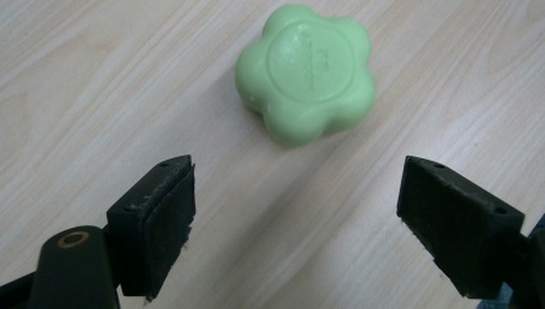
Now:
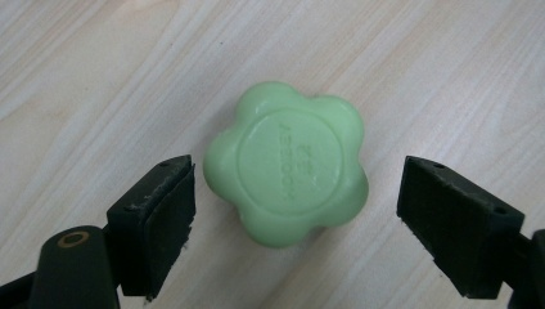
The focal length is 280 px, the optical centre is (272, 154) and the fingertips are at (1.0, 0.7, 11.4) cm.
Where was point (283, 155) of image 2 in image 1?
[305, 56]
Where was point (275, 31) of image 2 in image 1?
out of view
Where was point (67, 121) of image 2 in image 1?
[111, 52]
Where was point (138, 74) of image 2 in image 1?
[176, 14]
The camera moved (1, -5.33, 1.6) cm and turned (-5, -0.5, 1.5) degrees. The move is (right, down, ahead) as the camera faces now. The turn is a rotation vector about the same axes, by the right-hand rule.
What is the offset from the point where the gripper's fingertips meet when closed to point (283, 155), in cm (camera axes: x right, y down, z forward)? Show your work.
Same point in image 1: (305, 56)
Lens distortion: small
Corrected for the turn = (305, 56) rotated by (5, 0.5, -1.5) degrees = (306, 27)
Shift in y = 27 − 155 = -128 px
Pixels from centre = 27 − 154 = -127 px
Depth = (focal length × move down − pixels from centre × move ahead) ÷ shift = (280 × (-5.33) − (-127) × 1.6) ÷ (-128) = (-1492.4 − (-203.2)) ÷ (-128) = -1289.2 ÷ (-128) = 10.1 cm
Right of the camera = (x − centre x) × depth ÷ focal length = (283 − 272) × 10.1 ÷ 280 = 0.4 cm
Down from the camera = (y − centre y) × depth ÷ focal length = (155 − 154) × 10.1 ÷ 280 = 0.0 cm
Offset = (right, down, depth) − fingertips = (0.4, 0.0, 10.1) − (1.0, 0.7, 11.4) = (-0.6, -0.7, -1.3) cm
Is that point where the fingertips would close? maybe
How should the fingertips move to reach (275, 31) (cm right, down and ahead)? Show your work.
Same point in image 1: out of view, so can't triangulate
Depth by eye ≈ 14.0 cm
Right of the camera = (x − centre x) × depth ÷ focal length = (275 − 272) × 14.0 ÷ 280 = 0.1 cm
Down from the camera = (y − centre y) × depth ÷ focal length = (31 − 154) × 14.0 ÷ 280 = -6.2 cm
Offset = (right, down, depth) − fingertips = (0.1, -6.2, 14.0) − (1.0, 0.7, 11.4) = (-0.9, -6.9, 2.6) cm
Is that point where the fingertips would close? no
